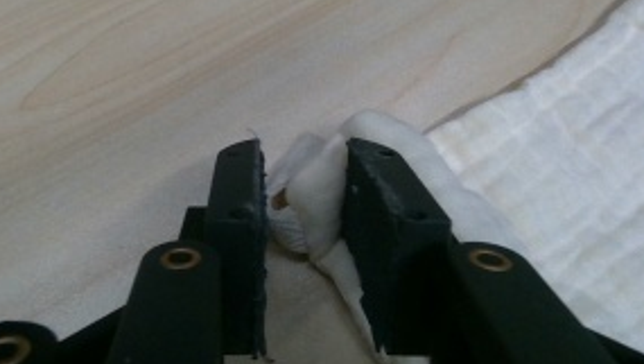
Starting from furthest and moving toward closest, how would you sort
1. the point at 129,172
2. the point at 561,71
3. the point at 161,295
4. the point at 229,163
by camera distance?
the point at 561,71
the point at 129,172
the point at 229,163
the point at 161,295

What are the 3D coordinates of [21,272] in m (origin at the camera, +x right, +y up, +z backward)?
(-0.067, -0.020, -0.103)

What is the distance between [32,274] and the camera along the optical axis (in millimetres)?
103

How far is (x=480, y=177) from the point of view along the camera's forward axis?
0.407 ft

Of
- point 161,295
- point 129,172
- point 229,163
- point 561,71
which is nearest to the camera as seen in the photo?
point 161,295

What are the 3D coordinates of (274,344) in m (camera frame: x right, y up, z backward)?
(-0.010, -0.034, -0.105)

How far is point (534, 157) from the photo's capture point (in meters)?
0.128

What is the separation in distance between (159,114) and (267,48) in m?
0.034

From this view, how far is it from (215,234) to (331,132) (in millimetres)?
58

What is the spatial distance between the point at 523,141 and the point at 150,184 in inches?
3.65

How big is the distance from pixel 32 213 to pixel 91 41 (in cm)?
5.0

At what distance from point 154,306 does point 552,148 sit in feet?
0.350

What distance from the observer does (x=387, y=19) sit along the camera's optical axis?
0.455 feet

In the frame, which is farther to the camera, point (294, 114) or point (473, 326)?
point (294, 114)

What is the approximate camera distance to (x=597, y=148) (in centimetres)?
13.1

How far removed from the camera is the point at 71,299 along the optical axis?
0.102 m

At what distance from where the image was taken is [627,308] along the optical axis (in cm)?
11.6

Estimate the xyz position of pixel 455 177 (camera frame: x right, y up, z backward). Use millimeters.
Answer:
(29, 1, -115)

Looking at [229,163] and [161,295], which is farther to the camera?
[229,163]

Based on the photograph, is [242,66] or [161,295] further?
[242,66]

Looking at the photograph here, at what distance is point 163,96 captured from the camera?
0.122 metres

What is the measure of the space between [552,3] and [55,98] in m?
0.141

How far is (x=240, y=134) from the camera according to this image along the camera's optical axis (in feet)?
0.397
